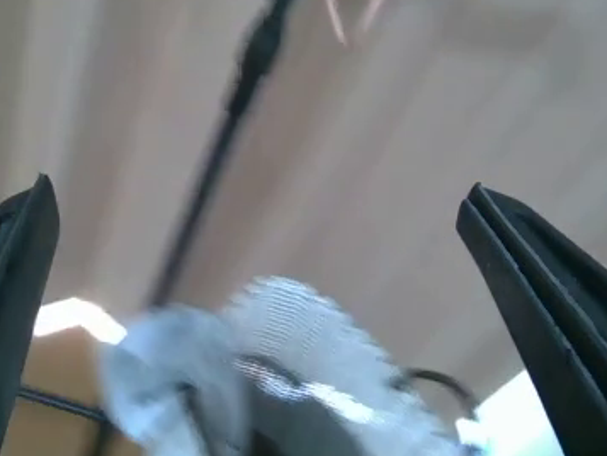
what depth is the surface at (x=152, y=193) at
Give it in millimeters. Roughly 913 mm from the viewpoint.
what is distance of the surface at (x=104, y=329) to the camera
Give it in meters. Roughly 1.049 m from the viewpoint.
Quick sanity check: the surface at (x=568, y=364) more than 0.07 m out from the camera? yes
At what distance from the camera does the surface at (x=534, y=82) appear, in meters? The depth is 0.826 m.
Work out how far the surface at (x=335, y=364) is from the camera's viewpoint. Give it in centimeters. Looks like 78.3 cm.
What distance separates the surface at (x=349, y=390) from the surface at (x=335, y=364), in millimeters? Close to 38 mm.
